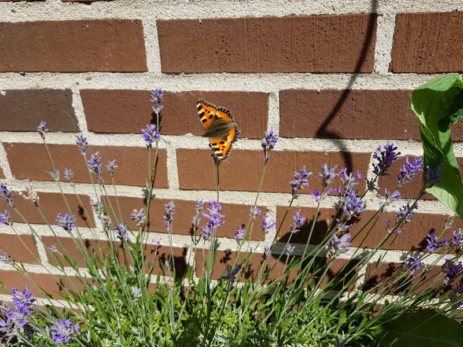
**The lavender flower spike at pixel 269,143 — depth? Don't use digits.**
thirty-one centimetres

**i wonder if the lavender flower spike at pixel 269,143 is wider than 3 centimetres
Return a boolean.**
false

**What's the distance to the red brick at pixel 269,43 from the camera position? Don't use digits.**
thirty-two centimetres

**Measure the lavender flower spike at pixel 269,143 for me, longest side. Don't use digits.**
three centimetres

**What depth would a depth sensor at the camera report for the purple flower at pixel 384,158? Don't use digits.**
thirty centimetres

